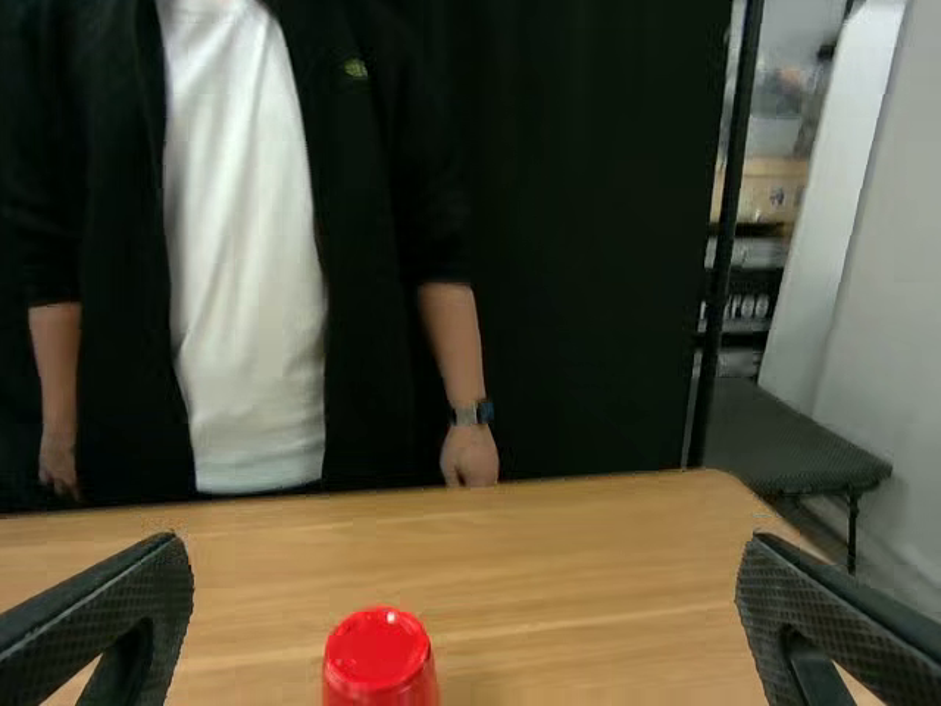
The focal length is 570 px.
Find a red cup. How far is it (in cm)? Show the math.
Position in the image: (377, 661)
Edge pixels: (325, 656), (431, 656)
Span in the image = 431 - 325 = 106 px
Real span ≈ 6.1 cm
Depth = focal length * real span / span in the image = 570 * 6.1 / 106 = 32.8 cm
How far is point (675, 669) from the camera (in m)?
0.450
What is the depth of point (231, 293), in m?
0.635
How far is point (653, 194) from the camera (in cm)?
86.7
